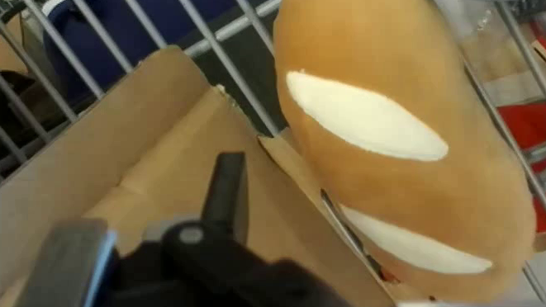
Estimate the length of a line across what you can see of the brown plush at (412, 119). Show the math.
Physical span ≈ 5.4 cm
Edges: (314, 170), (471, 89)
Span in pixels = sqrt((471 - 314)^2 + (170 - 89)^2) = 177 px
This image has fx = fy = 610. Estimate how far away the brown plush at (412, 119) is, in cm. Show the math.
Distance from the camera = focal length * physical span / span in pixels = 610 * 5.4 / 177 = 18.6 cm
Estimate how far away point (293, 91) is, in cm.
18.6
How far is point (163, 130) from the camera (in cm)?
22.1
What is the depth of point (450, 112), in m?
0.175
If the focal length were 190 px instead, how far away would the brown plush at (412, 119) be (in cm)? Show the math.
Distance from the camera = focal length * physical span / span in pixels = 190 * 5.4 / 177 = 5.8 cm
